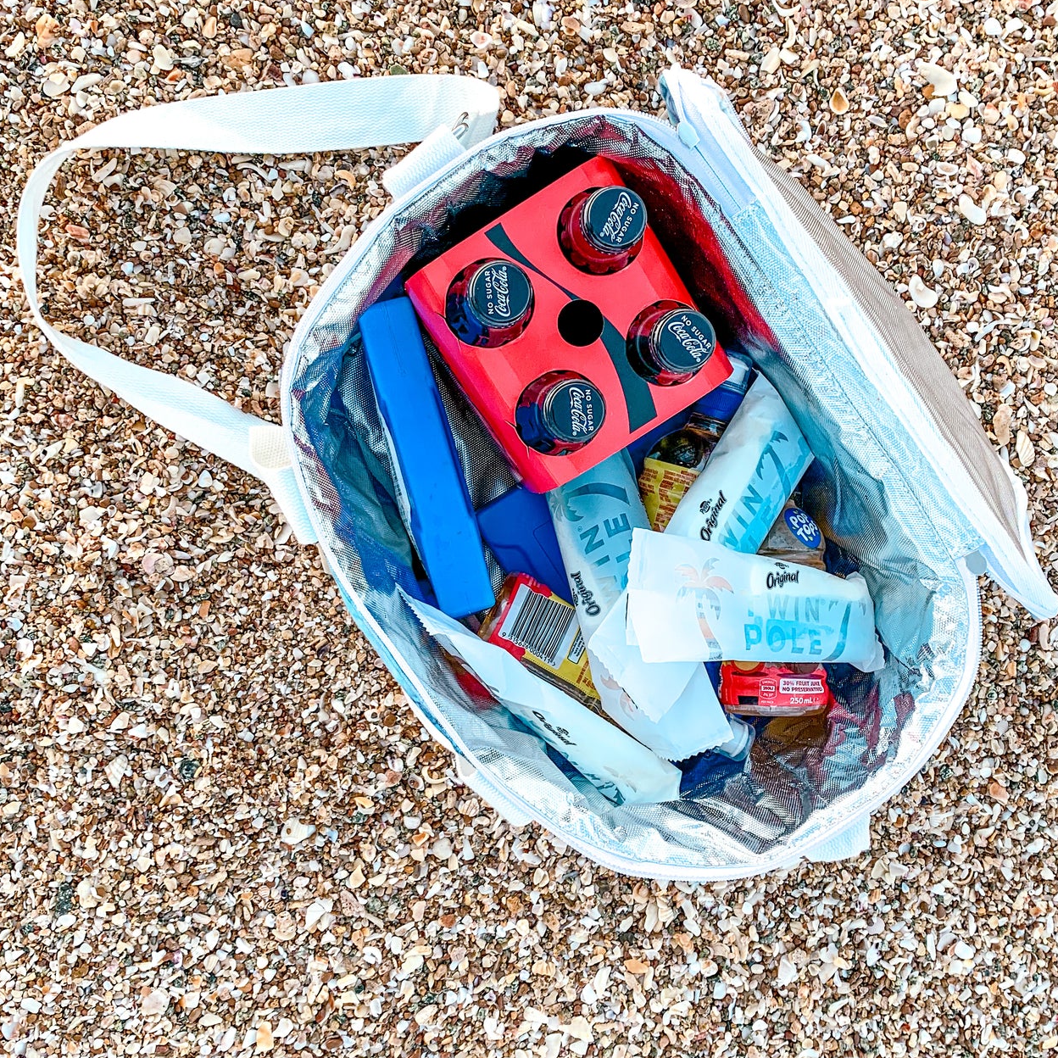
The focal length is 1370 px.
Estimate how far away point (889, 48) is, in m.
0.789
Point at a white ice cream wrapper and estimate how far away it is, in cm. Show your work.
Pixel: (600, 614)
Endpoints: (577, 480), (678, 760)
Apparent span = √((678 − 577)² + (760 − 480)²) = 298 px
Actual span ≈ 16.0 cm
Depth = focal length × actual span ÷ apparent span = 1370 × 16.0 ÷ 298 = 73.6 cm
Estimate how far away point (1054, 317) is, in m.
0.807
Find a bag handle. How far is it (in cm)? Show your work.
Pixel: (247, 135)
Endpoints: (126, 400), (352, 80)
Apparent span = √((352 − 126)² + (400 − 80)²) = 392 px
Actual span ≈ 17.6 cm
Depth = focal length × actual span ÷ apparent span = 1370 × 17.6 ÷ 392 = 61.5 cm
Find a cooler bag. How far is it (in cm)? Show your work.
Pixel: (754, 298)
Endpoints: (141, 110), (966, 691)
Apparent span = √((966 − 141)² + (691 − 110)²) = 1009 px
Actual span ≈ 47.9 cm
Depth = focal length × actual span ÷ apparent span = 1370 × 47.9 ÷ 1009 = 65.0 cm
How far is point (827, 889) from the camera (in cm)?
81.2
